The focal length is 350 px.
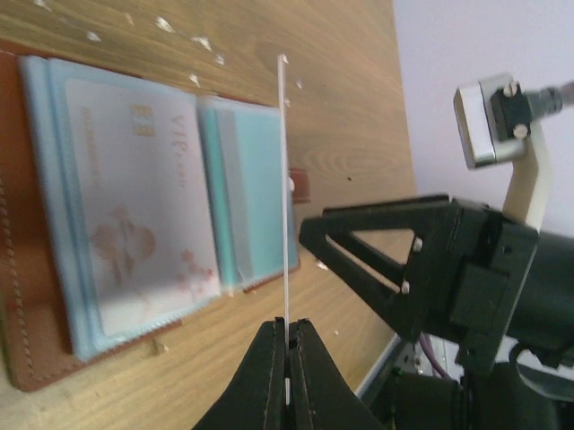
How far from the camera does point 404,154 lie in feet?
1.637

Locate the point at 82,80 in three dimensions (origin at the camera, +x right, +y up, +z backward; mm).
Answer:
(-68, 46, -116)

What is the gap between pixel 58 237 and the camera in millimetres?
107

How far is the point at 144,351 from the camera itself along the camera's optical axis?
5.41 inches

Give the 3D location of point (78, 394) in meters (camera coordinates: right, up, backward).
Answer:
(-0.069, -0.059, -0.116)

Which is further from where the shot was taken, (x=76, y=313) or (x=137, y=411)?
(x=137, y=411)

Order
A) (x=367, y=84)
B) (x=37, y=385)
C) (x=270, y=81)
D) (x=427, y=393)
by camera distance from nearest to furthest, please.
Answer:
(x=37, y=385)
(x=270, y=81)
(x=427, y=393)
(x=367, y=84)

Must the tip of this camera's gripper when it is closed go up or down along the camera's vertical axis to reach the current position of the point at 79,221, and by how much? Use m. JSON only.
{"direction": "up", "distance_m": 0.033}

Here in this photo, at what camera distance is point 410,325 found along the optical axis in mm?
160

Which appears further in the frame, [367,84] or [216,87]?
[367,84]

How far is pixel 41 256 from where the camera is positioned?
0.107 m

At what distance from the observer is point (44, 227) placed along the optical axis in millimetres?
109

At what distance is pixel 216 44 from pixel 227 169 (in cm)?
7.3

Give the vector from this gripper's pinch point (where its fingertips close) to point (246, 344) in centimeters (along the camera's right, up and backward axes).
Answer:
(-2.2, -3.3, -9.2)

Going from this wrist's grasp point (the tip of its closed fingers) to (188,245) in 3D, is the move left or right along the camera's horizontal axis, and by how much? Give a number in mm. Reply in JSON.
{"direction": "left", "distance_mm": 41}

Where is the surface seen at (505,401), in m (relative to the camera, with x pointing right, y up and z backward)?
(0.170, -0.142, -0.269)

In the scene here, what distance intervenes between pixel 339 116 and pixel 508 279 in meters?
0.219

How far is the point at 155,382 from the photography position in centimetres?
14.0

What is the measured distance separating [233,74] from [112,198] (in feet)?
0.366

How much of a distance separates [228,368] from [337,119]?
8.95 inches

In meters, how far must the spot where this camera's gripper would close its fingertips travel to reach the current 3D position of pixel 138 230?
0.070

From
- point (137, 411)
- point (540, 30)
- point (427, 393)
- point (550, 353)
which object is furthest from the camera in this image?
point (540, 30)

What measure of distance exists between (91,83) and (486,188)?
55.4 cm

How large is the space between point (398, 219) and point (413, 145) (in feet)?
1.506

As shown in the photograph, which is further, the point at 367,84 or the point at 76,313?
the point at 367,84

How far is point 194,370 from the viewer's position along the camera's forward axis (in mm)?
157

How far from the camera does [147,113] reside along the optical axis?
0.443 ft
